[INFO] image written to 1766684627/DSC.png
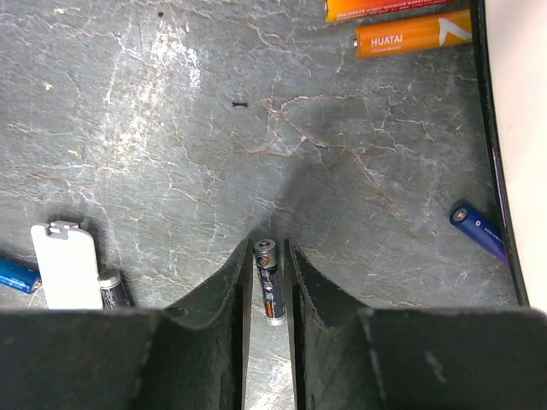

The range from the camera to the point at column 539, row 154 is twelve centimetres.
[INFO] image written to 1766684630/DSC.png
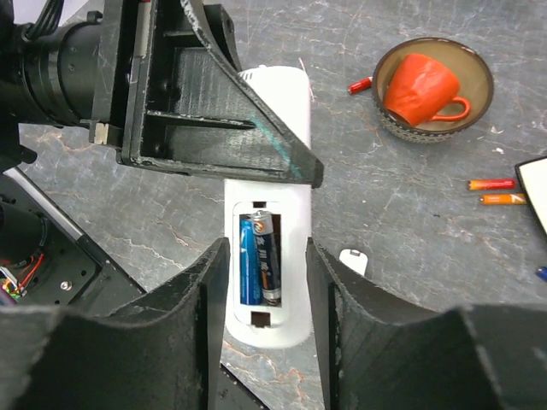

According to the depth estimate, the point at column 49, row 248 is thirty-seven centimetres from the camera.
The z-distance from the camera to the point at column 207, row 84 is sixteen centimetres.
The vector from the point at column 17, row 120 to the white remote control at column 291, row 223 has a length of eighteen centimetres.
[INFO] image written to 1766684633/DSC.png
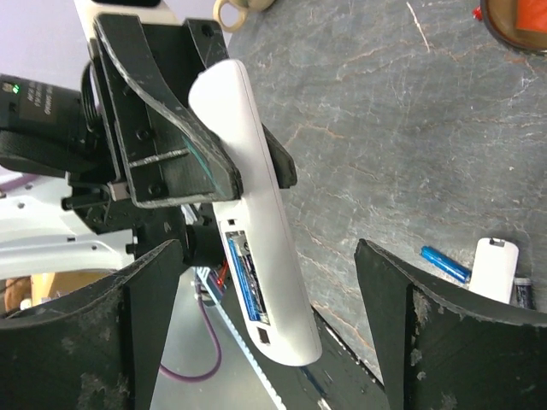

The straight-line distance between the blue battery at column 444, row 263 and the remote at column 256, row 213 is twenty centimetres.
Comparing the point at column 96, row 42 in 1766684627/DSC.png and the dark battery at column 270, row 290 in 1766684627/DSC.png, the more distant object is the dark battery at column 270, row 290 in 1766684627/DSC.png.
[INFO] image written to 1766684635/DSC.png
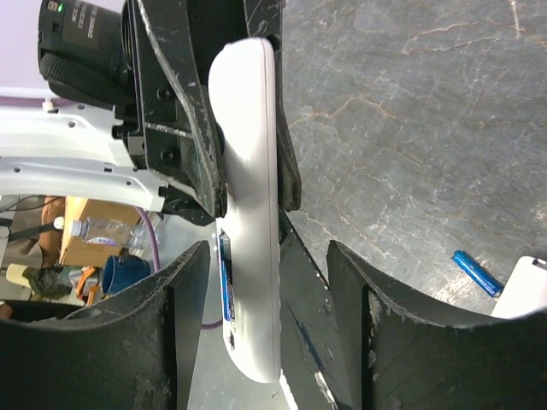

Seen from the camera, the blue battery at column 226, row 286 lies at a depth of fifteen centimetres.
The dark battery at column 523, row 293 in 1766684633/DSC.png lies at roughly twenty-three centimetres from the camera.
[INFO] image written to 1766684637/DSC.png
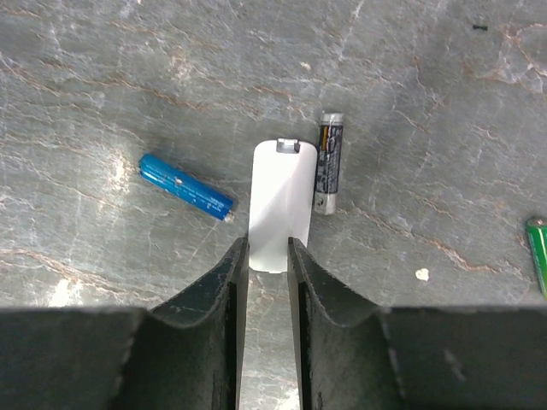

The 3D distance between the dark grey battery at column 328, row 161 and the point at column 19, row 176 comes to fourteen centimetres.
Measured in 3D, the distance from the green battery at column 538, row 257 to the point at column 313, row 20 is fifteen centimetres.
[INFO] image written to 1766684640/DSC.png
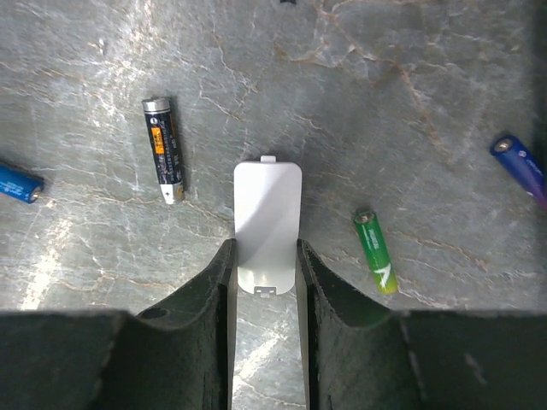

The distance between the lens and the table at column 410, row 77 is thirteen centimetres.
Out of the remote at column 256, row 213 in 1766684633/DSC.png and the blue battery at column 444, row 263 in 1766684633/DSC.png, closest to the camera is the remote.
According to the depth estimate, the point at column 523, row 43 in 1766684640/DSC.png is twelve centimetres from the camera.
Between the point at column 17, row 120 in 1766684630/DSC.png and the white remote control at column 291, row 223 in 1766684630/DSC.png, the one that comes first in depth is the white remote control at column 291, row 223 in 1766684630/DSC.png.
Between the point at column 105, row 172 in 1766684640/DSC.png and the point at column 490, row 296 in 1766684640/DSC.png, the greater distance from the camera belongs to the point at column 490, row 296 in 1766684640/DSC.png.
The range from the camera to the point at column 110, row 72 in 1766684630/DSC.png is fifteen centimetres.
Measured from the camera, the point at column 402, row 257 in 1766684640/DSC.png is sixteen centimetres away.
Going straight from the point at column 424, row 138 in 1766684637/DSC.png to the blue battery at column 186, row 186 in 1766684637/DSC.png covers ten centimetres.
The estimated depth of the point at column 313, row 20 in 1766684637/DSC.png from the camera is thirteen centimetres.
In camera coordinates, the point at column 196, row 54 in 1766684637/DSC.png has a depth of fourteen centimetres.
